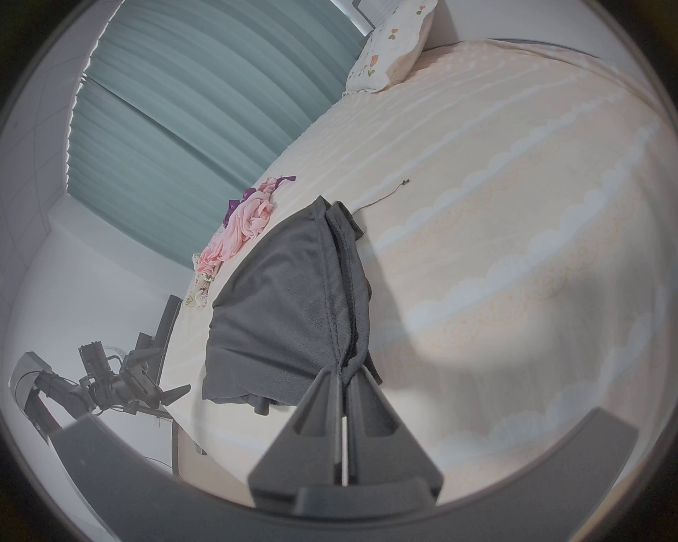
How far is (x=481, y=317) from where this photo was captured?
8.1cm

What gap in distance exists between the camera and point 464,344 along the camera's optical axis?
81mm

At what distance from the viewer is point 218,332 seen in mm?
231

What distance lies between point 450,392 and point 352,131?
1.529 feet

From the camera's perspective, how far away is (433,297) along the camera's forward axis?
105mm

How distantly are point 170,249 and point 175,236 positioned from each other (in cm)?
31.8

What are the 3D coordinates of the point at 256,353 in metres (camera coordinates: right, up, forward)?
(-0.083, -0.082, 0.165)

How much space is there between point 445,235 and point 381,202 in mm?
84

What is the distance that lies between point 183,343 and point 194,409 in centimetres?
44.8

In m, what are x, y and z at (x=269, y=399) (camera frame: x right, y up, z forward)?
(-0.060, -0.110, 0.133)

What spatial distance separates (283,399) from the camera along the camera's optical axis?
0.388 feet

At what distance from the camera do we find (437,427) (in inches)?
2.68

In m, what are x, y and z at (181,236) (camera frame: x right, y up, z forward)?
(-1.966, 0.432, 1.838)

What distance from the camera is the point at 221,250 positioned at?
1.863 ft

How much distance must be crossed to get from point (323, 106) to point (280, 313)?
5.258 feet

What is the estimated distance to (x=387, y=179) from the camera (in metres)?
0.191

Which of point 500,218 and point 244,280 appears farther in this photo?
point 244,280

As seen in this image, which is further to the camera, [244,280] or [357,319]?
[244,280]

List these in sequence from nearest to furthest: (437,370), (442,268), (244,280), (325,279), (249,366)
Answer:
(437,370) → (442,268) → (325,279) → (249,366) → (244,280)

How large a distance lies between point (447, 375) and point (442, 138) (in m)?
0.225

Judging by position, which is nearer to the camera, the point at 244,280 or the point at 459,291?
the point at 459,291

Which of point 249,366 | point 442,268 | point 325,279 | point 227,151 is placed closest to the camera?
point 442,268

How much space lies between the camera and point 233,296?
0.245m
